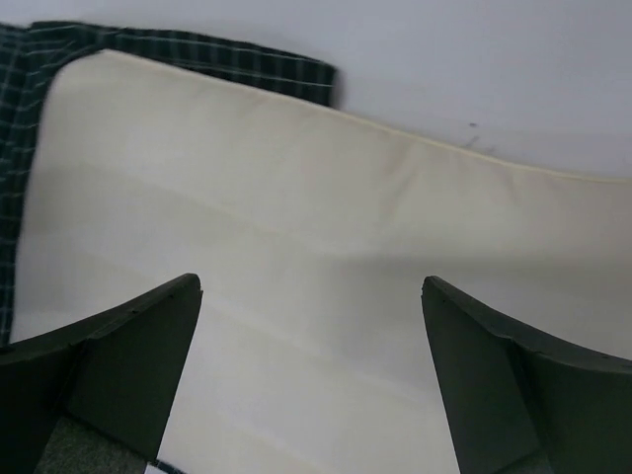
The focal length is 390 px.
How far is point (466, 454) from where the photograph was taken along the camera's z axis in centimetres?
10.3

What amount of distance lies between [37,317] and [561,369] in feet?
1.20

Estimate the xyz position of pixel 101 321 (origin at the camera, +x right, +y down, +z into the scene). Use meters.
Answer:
(-0.056, 0.022, 0.097)

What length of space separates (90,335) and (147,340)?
0.02 m

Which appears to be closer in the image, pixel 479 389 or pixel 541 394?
pixel 541 394

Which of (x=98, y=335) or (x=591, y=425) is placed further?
(x=98, y=335)

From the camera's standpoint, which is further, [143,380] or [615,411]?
[143,380]

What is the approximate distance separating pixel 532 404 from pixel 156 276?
0.872ft

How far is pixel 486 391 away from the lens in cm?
9.0

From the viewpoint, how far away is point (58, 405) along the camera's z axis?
72 millimetres

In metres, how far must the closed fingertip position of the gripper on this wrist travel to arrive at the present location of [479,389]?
0.07

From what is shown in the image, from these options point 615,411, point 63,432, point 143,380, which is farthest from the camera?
point 143,380

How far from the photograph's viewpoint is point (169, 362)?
12.2 cm

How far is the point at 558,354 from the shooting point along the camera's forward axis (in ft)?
0.25

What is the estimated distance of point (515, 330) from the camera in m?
0.09

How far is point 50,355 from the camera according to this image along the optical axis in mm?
73

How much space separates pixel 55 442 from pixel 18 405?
15 mm

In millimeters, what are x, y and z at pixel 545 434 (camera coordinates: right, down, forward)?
(39, 35, 67)

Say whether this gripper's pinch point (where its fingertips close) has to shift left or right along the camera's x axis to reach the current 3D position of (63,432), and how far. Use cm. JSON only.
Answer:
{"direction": "left", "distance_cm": 4.4}

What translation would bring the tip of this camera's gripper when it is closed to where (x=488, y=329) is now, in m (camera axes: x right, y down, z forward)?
(0.045, 0.003, -0.058)

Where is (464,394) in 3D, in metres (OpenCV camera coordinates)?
(0.038, 0.043, 0.104)

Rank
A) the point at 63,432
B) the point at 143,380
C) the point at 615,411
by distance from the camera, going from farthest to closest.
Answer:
the point at 143,380 → the point at 63,432 → the point at 615,411

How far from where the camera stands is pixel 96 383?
8.3 centimetres

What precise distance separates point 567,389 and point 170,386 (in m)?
0.11

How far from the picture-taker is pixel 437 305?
13.0 cm
